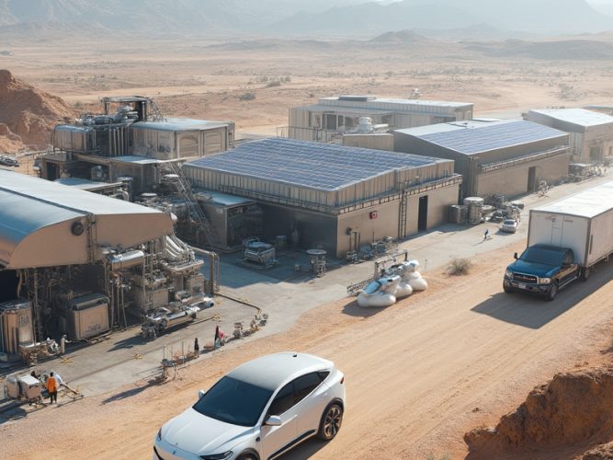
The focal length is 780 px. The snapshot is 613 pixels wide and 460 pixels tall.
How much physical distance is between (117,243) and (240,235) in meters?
13.1

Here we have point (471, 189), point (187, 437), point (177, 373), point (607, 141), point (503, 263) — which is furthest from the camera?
point (607, 141)

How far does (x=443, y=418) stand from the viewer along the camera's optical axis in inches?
834

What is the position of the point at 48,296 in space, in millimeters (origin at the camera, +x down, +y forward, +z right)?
(2423, 27651, -9364)

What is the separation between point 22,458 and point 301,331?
1206cm

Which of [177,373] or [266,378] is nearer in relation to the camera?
[266,378]

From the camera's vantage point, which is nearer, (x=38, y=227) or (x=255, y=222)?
(x=38, y=227)

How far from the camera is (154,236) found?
29.5 metres

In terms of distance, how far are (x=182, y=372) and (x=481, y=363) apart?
9.49 m

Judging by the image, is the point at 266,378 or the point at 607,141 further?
the point at 607,141

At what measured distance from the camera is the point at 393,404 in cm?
2224

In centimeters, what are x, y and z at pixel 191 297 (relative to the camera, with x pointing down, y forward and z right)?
(272, 3120, -462)

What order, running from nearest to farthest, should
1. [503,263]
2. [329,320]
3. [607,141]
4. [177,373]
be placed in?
[177,373]
[329,320]
[503,263]
[607,141]

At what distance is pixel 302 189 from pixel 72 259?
51.0ft

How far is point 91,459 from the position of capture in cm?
1934

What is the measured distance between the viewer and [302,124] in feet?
239

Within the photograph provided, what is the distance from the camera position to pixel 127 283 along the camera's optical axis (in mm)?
29668

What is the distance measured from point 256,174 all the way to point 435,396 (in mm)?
22354

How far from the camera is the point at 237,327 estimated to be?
2828cm

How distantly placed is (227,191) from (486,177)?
1785 centimetres

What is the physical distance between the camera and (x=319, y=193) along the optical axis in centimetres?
3903

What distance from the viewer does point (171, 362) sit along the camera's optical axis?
24866mm

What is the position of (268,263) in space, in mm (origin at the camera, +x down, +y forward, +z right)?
(1606, 37471, -1818)
